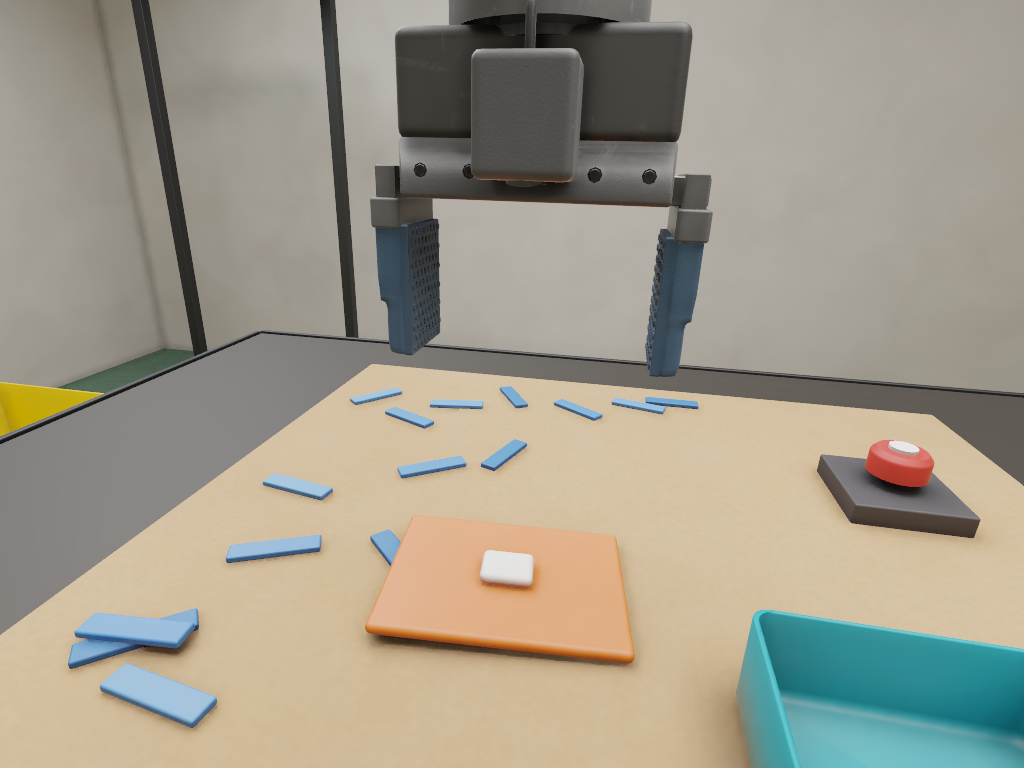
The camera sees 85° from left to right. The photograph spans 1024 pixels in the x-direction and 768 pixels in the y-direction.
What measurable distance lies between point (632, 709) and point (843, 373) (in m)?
2.70

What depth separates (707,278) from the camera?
99.51 inches

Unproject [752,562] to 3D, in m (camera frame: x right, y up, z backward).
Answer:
(0.173, -0.128, -0.404)

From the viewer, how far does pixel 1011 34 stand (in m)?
2.04

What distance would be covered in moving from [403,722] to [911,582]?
0.35 m

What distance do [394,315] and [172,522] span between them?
12.75 inches

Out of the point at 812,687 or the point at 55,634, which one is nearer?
the point at 812,687

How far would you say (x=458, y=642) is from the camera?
1.044 ft

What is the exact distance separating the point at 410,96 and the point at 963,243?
286.3cm

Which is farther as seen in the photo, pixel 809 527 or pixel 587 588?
pixel 809 527

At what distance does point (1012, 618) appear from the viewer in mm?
358

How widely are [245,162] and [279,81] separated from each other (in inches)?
16.55

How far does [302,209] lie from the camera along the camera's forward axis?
2776 millimetres

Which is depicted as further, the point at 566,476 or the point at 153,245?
the point at 153,245

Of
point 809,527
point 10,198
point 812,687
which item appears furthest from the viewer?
point 10,198

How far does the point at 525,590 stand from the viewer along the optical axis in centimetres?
35.5

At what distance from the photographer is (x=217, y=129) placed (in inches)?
107.10

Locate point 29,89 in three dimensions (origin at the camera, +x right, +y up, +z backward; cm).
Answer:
(-203.9, 124.5, -237.1)

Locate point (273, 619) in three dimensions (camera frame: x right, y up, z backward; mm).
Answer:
(-145, -143, -340)

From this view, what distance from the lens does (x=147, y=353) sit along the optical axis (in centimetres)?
310.2

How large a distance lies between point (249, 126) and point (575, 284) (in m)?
1.73

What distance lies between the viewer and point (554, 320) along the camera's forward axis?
2.73m

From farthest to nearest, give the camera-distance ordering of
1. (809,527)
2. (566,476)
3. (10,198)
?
1. (10,198)
2. (566,476)
3. (809,527)
